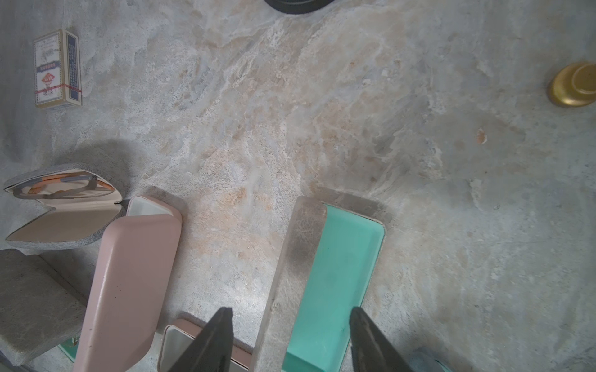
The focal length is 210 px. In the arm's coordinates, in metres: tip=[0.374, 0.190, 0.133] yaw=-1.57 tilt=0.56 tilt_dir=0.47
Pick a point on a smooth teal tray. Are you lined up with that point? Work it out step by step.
Smooth teal tray: pixel (350, 242)
Spot straight below the gripper: (306, 285)
Error right in the image ≈ 0.026 m
Error up in the image ≈ 0.015 m
Image right, in the arm's axes = (cos(yaw), sin(yaw)) = (cos(-1.57), sin(-1.57)) = (0.001, -1.000)
Image up, in the arm's axes = (-sin(yaw), cos(yaw)) = (1.000, 0.001)
Move = error right × image right + error up × image up = 0.026 × (0.001, -1.000) + 0.015 × (1.000, 0.001) = (0.015, -0.026) m
Target = tip + move = (0.374, 0.190) + (0.015, -0.026) = (0.389, 0.164) m
Length of the move = √(0.015² + (-0.026)²) = 0.030 m
Lined up (within 0.02 m)? 0.030 ≥ 0.02, so no
